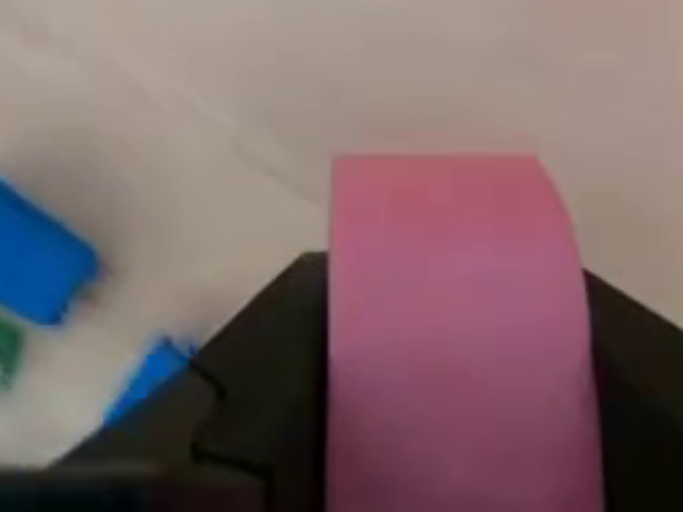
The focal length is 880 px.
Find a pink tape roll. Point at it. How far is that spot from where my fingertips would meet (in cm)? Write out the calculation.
Where the fingertips would meet: pixel (443, 300), depth ~ 10.9 cm
Pink tape roll: pixel (462, 402), depth ~ 7.7 cm
Ahead = object depth - fingertip depth = 7.7 - 10.9 = -3.2 cm
Right of the fingertips ~ -0.1 cm
Down from the fingertips ~ 0.4 cm
Straight-line distance = sqrt(ahead**2 + right**2 + down**2) = sqrt((-3.2)**2 + (-0.1)**2 + 0.4**2) = 3.2 cm
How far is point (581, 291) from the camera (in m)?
0.085
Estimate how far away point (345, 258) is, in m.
0.084
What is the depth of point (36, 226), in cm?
18.8
